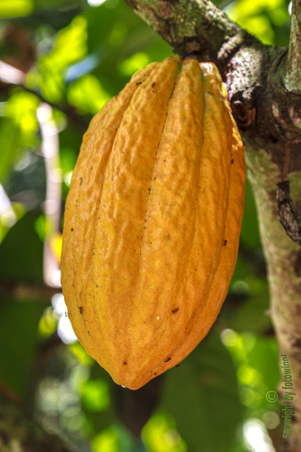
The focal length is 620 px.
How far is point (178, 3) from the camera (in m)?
0.37
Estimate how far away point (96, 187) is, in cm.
34.1
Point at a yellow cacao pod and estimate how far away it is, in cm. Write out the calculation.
Position in the image: (154, 219)
Opposite edges: (124, 384), (181, 61)
Size in the image = √((181 − 124)² + (384 − 61)²) = 328 px
True size ≈ 17.5 cm
Depth = focal length × true size / size in the image = 620 × 17.5 / 328 = 33.1 cm
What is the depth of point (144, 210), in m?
0.33
